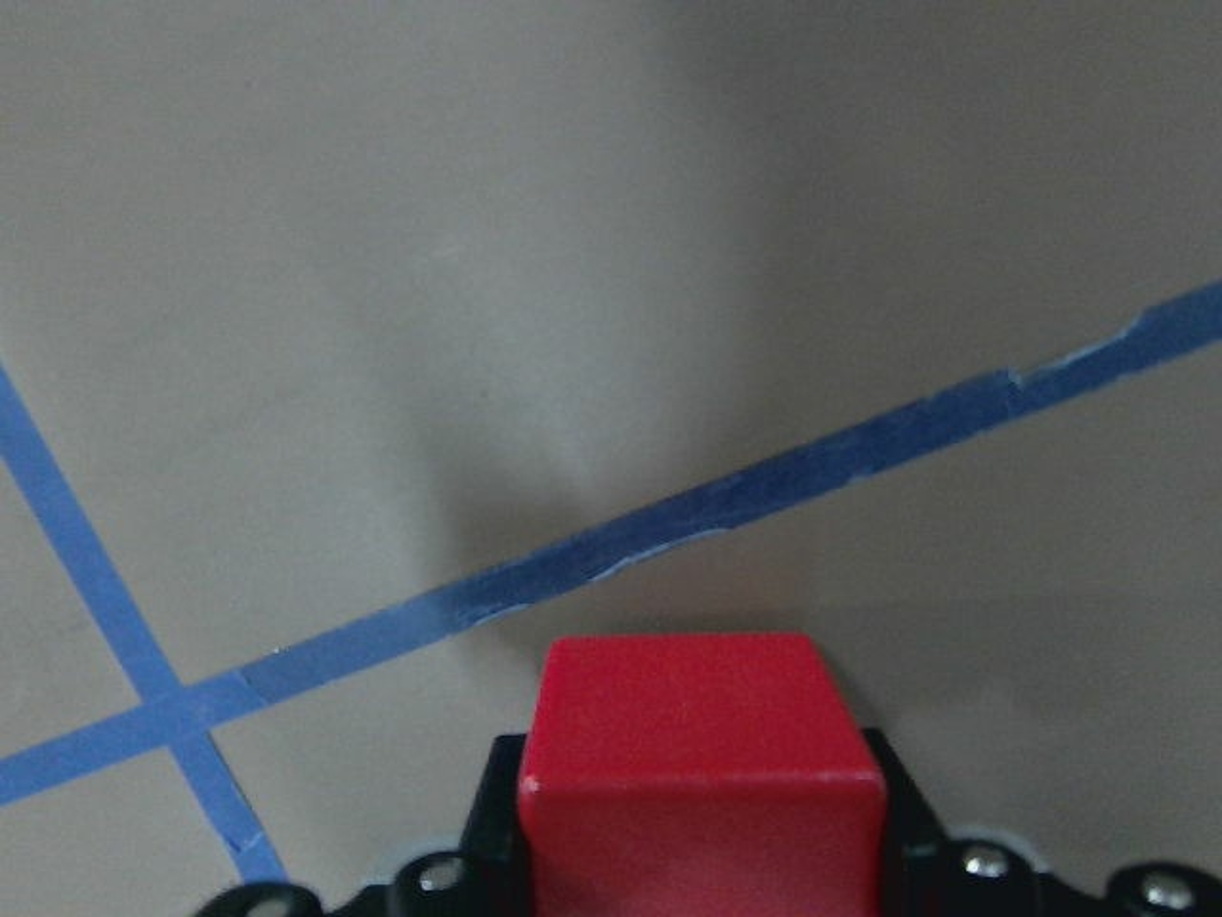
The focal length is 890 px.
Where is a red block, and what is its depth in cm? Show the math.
Pixel: (701, 778)
Opposite edges: (520, 775), (881, 775)
Size in the image = 881 - 520 = 361 px
Actual size ≈ 4.8 cm
Depth = focal length · actual size / size in the image = 890 · 4.8 / 361 = 11.8 cm
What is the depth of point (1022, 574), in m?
0.16
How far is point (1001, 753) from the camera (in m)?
0.17
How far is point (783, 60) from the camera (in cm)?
14.6
